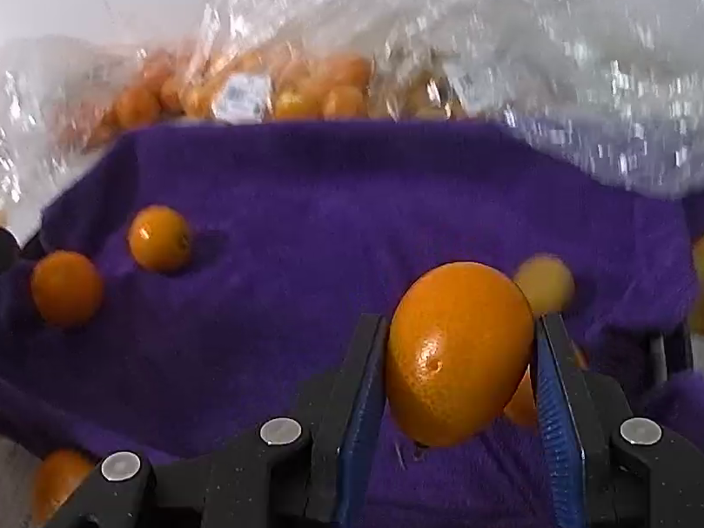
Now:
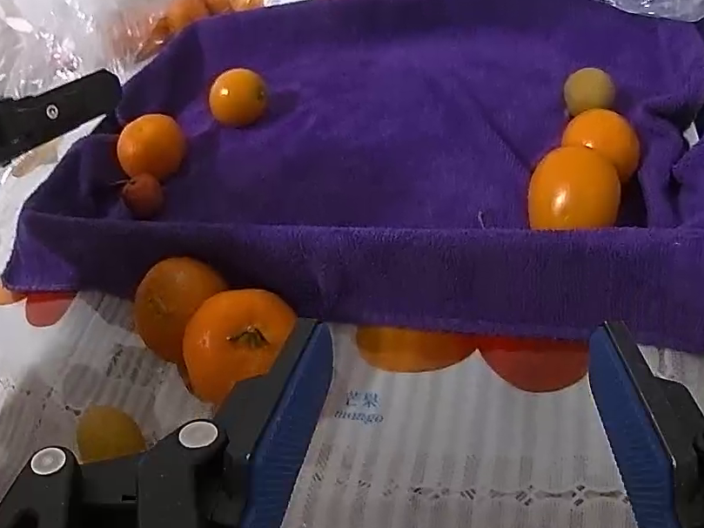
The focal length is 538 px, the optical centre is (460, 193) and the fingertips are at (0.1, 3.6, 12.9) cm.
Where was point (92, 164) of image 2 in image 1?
[12, 292]
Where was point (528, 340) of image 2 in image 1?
out of view
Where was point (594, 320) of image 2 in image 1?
out of view
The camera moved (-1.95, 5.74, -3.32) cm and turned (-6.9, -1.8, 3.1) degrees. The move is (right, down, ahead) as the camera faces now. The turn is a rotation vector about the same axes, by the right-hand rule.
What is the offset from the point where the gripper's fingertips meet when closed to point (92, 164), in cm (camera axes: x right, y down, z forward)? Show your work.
Match in image 1: (12, 292)
Lens distortion: too large to triangulate
Estimated depth ≈ 25.5 cm
Right of the camera ≈ -21.1 cm
Down from the camera ≈ -1.7 cm
Offset = (right, down, depth) − fingertips = (-21.1, -1.7, 25.5) − (0.1, 3.6, 12.9) = (-21.2, -5.3, 12.6) cm
If I closed now, would that point be between the fingertips? no
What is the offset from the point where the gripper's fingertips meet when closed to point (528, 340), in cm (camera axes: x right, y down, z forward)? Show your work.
Match in image 1: out of view, so can't triangulate
Estimated depth ≈ 17.5 cm
Right of the camera = (x − centre x) × depth / focal length = (528 − 460) × 17.5 / 538 = 2.2 cm
Down from the camera = (y − centre y) × depth / focal length = (340 − 193) × 17.5 / 538 = 4.8 cm
Offset = (right, down, depth) − fingertips = (2.2, 4.8, 17.5) − (0.1, 3.6, 12.9) = (2.1, 1.2, 4.6) cm
If I closed now, would that point be between the fingertips? no
